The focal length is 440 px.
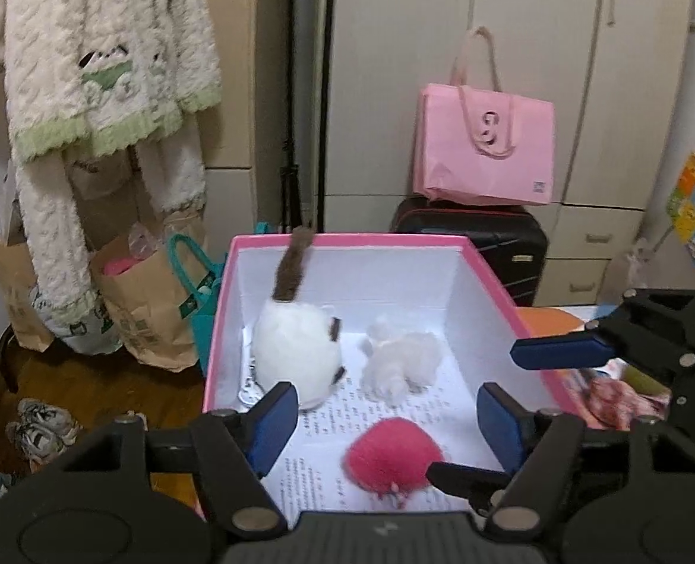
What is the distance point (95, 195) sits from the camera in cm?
111.7

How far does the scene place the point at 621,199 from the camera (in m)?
1.156

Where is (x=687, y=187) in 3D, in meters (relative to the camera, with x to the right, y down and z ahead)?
(0.872, -0.250, 0.881)

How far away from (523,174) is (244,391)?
2.769 ft

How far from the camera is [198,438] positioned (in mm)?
90

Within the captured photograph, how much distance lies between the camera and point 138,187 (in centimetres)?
116.6

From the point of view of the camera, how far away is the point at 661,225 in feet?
3.656

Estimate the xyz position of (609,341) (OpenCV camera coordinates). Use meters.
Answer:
(0.118, 0.027, 0.174)

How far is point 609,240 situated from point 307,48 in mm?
1090

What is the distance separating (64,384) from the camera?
113.8 cm

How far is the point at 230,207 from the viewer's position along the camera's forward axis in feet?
4.036

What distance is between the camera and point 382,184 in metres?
1.093

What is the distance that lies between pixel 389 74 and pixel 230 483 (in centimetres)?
101.6

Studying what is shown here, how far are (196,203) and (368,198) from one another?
0.468 metres

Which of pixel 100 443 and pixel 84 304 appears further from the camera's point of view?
pixel 84 304

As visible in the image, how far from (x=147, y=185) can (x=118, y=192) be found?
20.1 cm

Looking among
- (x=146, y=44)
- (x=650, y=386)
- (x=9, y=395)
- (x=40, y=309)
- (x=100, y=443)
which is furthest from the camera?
(x=9, y=395)

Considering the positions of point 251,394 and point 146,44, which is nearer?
point 251,394

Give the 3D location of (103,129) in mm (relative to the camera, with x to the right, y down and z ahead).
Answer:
(-431, -264, 658)

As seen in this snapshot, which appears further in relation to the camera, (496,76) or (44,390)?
(44,390)

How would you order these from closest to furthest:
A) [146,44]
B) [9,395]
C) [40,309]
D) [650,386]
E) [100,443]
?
[100,443] < [650,386] < [146,44] < [40,309] < [9,395]

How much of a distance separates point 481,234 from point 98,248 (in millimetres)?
1078

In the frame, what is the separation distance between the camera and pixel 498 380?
318 mm
